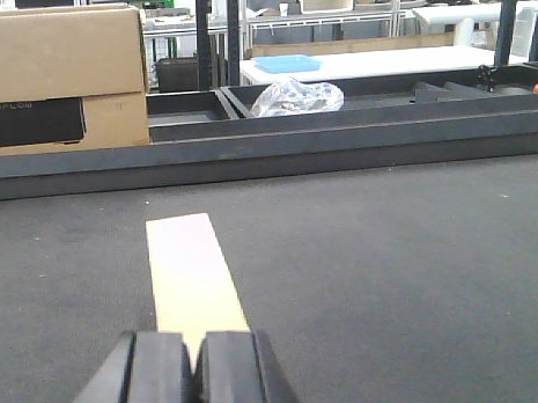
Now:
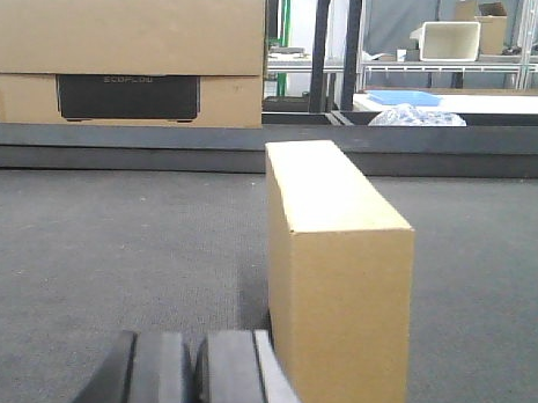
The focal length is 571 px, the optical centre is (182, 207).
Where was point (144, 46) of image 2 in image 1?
[18, 72]
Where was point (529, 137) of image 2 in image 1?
[393, 128]
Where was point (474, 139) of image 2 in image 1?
[345, 136]
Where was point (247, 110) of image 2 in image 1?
[133, 125]
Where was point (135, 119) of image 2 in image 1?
[20, 145]
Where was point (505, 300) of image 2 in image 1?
[374, 322]
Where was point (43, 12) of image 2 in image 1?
out of view
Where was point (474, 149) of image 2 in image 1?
[346, 144]
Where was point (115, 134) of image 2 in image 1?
[0, 165]
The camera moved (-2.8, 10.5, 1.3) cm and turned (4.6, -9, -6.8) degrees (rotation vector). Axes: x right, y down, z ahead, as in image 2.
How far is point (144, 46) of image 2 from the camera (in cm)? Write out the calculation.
In image 1: (18, 72)
Lens distortion: small
With the camera's turn undone = (18, 72) rotated by (-4.6, 9, 6.8) degrees = (127, 110)
Disparity in y = 110 - 46 = 64 px
Pixels from centre = 110 - 207 = -97 px
Depth = (focal length × move down - pixels from centre × move ahead) / disparity = (571 × 10.5 - (-97) × 1.3) / 64 = (5995.5 - (-126.1)) / 64 = 6121.6 / 64 = 95.7 cm
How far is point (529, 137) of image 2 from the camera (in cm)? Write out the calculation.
In image 1: (393, 128)
Lens distortion: small
With the camera's turn undone = (393, 128) rotated by (-4.6, 9, 6.8) degrees = (506, 203)
Disparity in y = 203 - 137 = 66 px
Pixels from centre = 203 - 207 = -4 px
Depth = (focal length × move down - pixels from centre × move ahead) / disparity = (571 × 10.5 - (-4) × 1.3) / 66 = (5995.5 - (-5.2)) / 66 = 6000.7 / 66 = 90.9 cm
